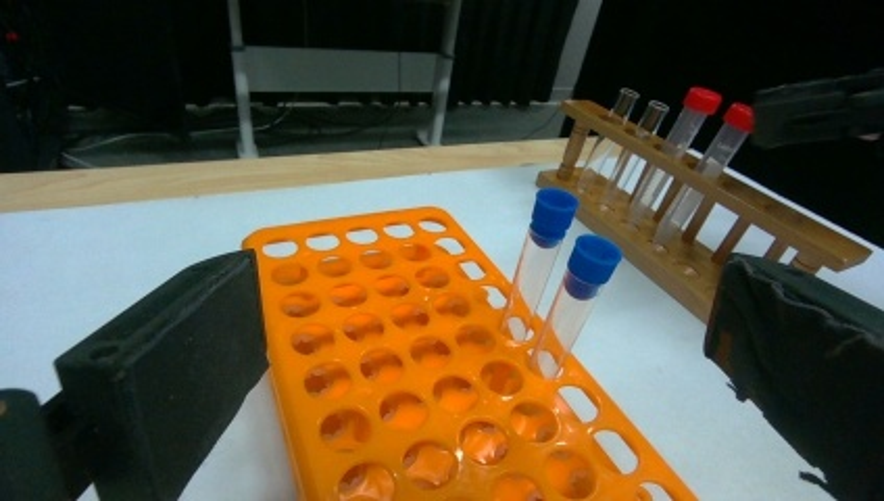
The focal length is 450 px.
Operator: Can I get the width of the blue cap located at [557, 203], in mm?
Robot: 16mm.
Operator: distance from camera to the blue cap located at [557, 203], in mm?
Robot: 176mm.
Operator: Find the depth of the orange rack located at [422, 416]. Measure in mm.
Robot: 172mm.
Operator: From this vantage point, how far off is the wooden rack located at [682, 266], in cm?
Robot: 34.8cm.
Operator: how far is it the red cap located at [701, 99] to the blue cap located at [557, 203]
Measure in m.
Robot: 0.200m.
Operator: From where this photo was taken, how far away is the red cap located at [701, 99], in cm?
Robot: 30.3cm.
